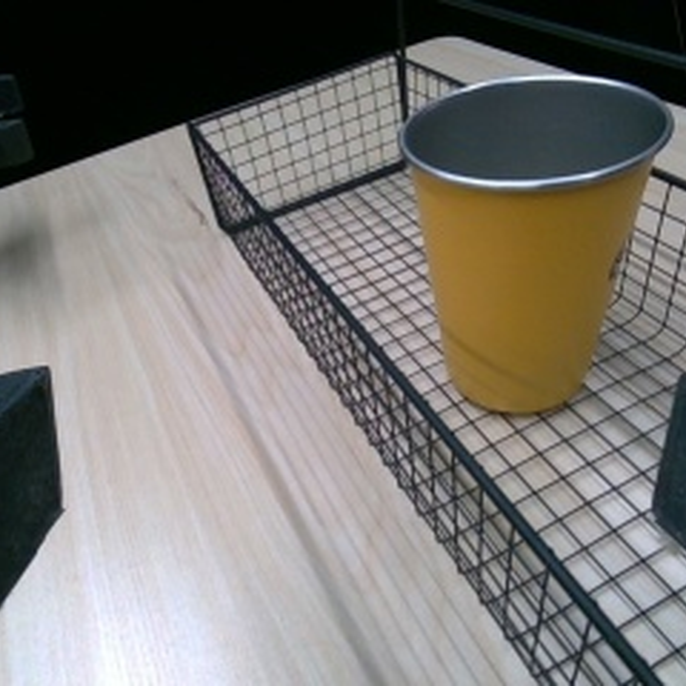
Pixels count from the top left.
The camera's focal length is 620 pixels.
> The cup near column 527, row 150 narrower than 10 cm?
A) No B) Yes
B) Yes
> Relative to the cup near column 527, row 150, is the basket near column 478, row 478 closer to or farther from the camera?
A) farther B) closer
B) closer
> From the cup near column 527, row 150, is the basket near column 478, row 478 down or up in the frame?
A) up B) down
B) down
